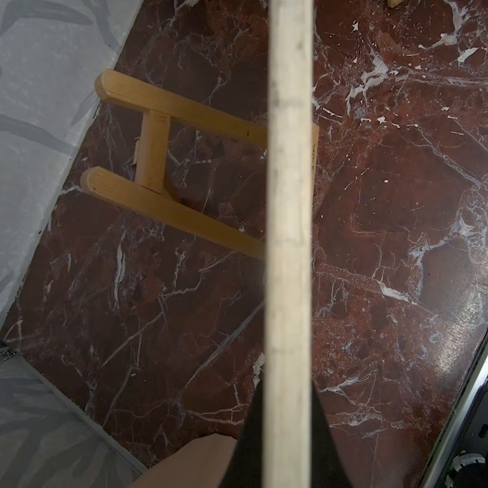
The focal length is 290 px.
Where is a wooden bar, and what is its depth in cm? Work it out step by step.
Position in the image: (293, 95)
Edges: (266, 233), (310, 234)
Size in pixels = √((310 - 266)² + (234 - 233)²) = 44 px
Actual size ≈ 1.0 cm
Depth = focal length × actual size / size in pixels = 290 × 1.0 / 44 = 6.6 cm
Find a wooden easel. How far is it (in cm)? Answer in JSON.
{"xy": [147, 195], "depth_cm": 22.9}
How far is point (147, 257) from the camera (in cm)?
46.9
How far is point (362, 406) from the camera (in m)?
0.370
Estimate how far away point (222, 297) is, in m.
0.430
